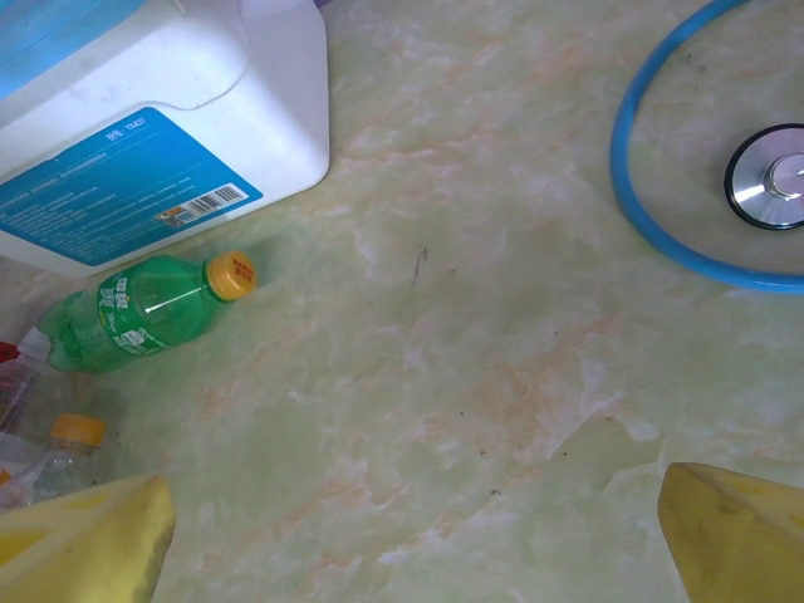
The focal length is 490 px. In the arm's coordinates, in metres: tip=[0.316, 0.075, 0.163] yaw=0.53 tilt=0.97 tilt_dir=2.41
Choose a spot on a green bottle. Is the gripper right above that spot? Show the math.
Green bottle: at (166, 300)
Going straight down, the gripper lands at: (556, 520)
Error right in the image ~ -0.215 m
Error up in the image ~ 0.137 m
Image right, in the arm's axes = (cos(yaw), sin(yaw)) = (cos(0.53), sin(0.53)) = (0.863, 0.506)
Image up, in the arm's axes = (-sin(yaw), cos(yaw)) = (-0.506, 0.863)
Move = error right * image right + error up * image up = -0.215 * (0.863, 0.506) + 0.137 * (-0.506, 0.863) = (-0.255, 0.009) m
Target = tip + move = (0.316, 0.075) + (-0.255, 0.009) = (0.061, 0.084) m
Length of the move = sqrt((-0.255)**2 + 0.009**2) = 0.255 m
Lined up (within 0.02 m)? 0.255 >= 0.02, so no
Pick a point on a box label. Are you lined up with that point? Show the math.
Box label: at (138, 182)
Going straight down, the gripper lands at: (556, 520)
Error right in the image ~ -0.224 m
Error up in the image ~ 0.211 m
Image right, in the arm's axes = (cos(yaw), sin(yaw)) = (cos(0.53), sin(0.53)) = (0.863, 0.506)
Image up, in the arm's axes = (-sin(yaw), cos(yaw)) = (-0.506, 0.863)
Move = error right * image right + error up * image up = -0.224 * (0.863, 0.506) + 0.211 * (-0.506, 0.863) = (-0.300, 0.069) m
Target = tip + move = (0.316, 0.075) + (-0.300, 0.069) = (0.016, 0.144) m
Length of the move = sqrt((-0.300)**2 + 0.069**2) = 0.308 m
Lined up (within 0.02 m)? 0.308 >= 0.02, so no
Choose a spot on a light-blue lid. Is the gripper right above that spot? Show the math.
Light-blue lid: at (43, 32)
Going straight down, the gripper lands at: (556, 520)
Error right in the image ~ -0.153 m
Error up in the image ~ 0.192 m
Image right, in the arm's axes = (cos(yaw), sin(yaw)) = (cos(0.53), sin(0.53)) = (0.863, 0.506)
Image up, in the arm's axes = (-sin(yaw), cos(yaw)) = (-0.506, 0.863)
Move = error right * image right + error up * image up = -0.153 * (0.863, 0.506) + 0.192 * (-0.506, 0.863) = (-0.229, 0.088) m
Target = tip + move = (0.316, 0.075) + (-0.229, 0.088) = (0.087, 0.163) m
Length of the move = sqrt((-0.229)**2 + 0.088**2) = 0.245 m
Lined up (within 0.02 m)? 0.245 >= 0.02, so no
